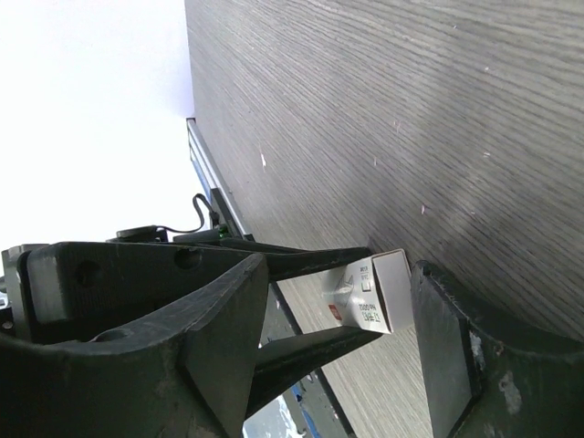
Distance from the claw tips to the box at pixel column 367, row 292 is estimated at 20 mm.
